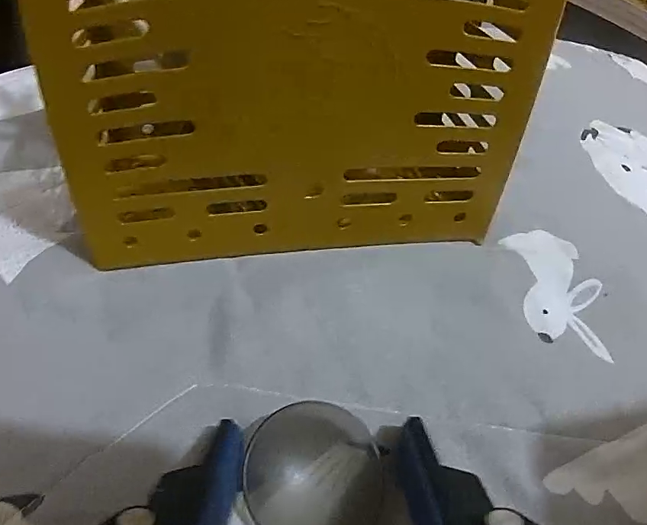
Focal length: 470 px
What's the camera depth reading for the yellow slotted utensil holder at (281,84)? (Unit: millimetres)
roughly 122 millimetres
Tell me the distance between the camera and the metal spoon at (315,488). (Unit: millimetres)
roughly 108 millimetres
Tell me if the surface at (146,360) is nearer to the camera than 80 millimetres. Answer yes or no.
no
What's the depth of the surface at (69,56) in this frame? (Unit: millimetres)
roughly 101 millimetres
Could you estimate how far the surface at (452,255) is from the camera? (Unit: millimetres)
roughly 172 millimetres
